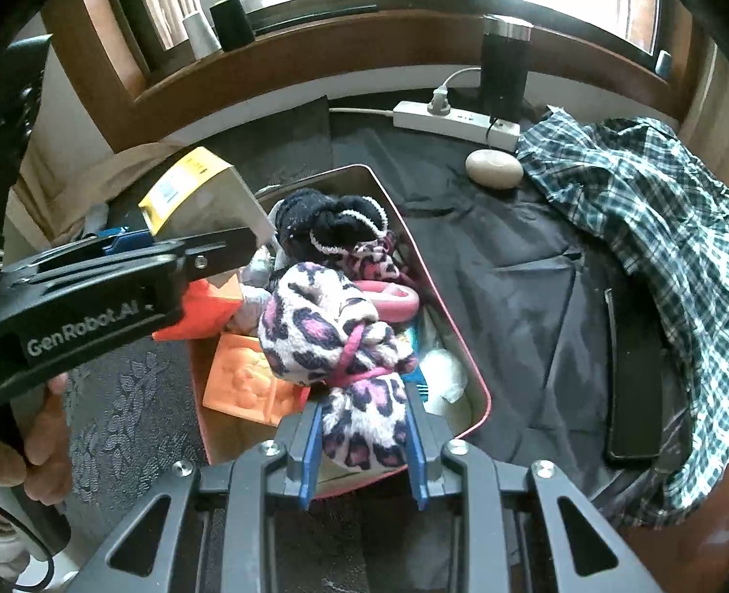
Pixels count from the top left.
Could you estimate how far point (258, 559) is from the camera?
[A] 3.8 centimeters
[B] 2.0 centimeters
[A] 3.8 centimeters
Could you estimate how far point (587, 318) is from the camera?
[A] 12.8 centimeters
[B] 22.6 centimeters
[B] 22.6 centimeters
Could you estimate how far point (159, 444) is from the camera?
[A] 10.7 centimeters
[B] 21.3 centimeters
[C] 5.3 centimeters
[B] 21.3 centimeters
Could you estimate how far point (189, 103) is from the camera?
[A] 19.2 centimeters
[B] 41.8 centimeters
[B] 41.8 centimeters
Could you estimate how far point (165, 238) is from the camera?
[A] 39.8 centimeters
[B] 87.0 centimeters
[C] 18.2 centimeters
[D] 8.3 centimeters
[D] 8.3 centimeters
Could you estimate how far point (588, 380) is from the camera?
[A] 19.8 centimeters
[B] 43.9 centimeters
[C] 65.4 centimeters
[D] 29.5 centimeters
[A] 19.8 centimeters
